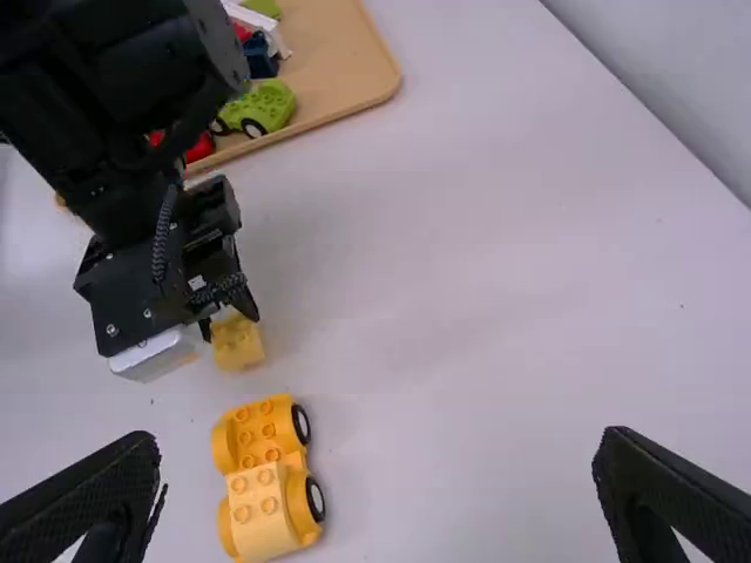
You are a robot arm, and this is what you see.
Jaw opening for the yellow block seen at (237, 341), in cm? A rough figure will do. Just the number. 4
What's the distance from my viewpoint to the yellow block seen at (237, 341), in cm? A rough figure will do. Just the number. 33
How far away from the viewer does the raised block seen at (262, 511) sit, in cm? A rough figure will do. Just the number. 26
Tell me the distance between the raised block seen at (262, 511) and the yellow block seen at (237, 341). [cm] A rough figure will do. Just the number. 12
